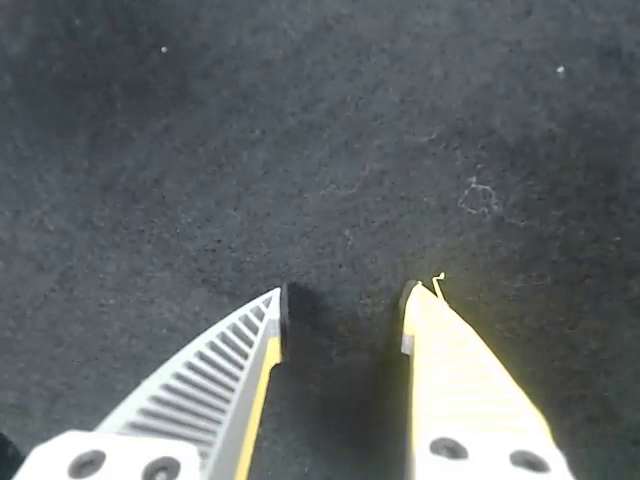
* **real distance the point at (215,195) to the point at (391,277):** 2 inches
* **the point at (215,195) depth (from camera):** 5 inches
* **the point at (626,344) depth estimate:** 5 inches
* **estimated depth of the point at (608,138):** 4 inches
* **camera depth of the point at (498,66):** 4 inches
